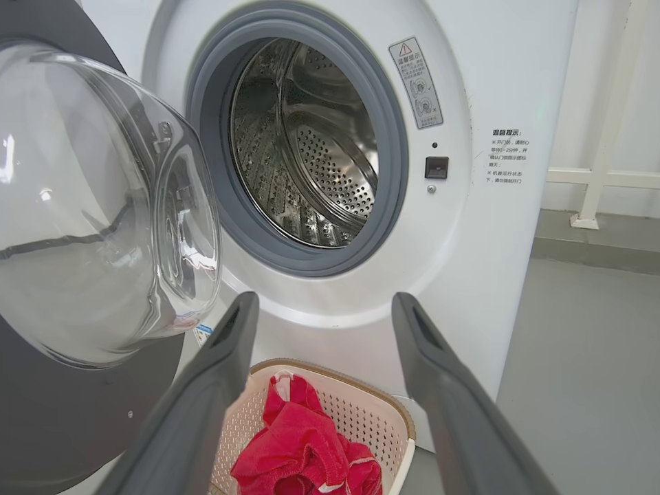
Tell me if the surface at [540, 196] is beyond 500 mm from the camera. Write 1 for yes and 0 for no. 0
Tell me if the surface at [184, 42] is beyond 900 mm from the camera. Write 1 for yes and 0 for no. 0
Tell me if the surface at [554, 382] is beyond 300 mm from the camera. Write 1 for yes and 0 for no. 1
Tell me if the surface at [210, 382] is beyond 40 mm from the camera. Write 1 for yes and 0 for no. 1
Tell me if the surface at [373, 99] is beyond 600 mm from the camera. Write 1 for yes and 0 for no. 0
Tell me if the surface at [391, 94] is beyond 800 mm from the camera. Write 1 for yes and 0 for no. 0
